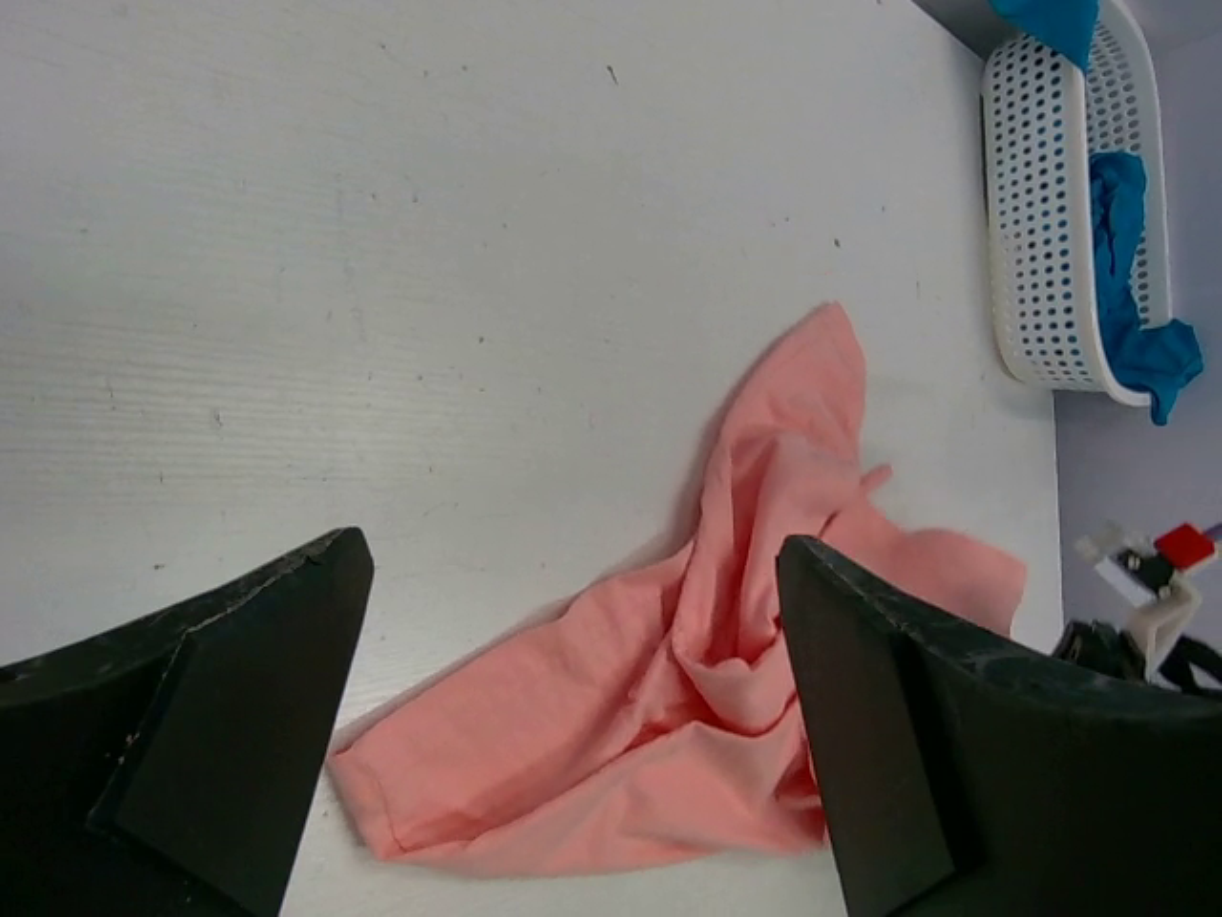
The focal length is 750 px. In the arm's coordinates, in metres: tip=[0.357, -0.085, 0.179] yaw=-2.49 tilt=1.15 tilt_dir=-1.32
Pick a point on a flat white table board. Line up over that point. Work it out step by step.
Flat white table board: at (382, 285)
Going straight down, the gripper lands at: (292, 549)
Offset right in the image ≈ 0.029 m
Offset up in the image ≈ 0.104 m
Image right, in the arm's axes = (cos(yaw), sin(yaw)) = (cos(-2.49), sin(-2.49)) = (-0.795, -0.606)
Image up, in the arm's axes = (-sin(yaw), cos(yaw)) = (0.606, -0.795)
Move = offset right × image right + offset up × image up = 0.029 × (-0.795, -0.606) + 0.104 × (0.606, -0.795) = (0.040, -0.100) m
New position = tip + move = (0.357, -0.085) + (0.040, -0.100) = (0.397, -0.185) m
Distance to move = √(0.040² + (-0.100)²) = 0.108 m
Lined up to begin with (within 0.02 m)? 0.108 ≥ 0.02, so no
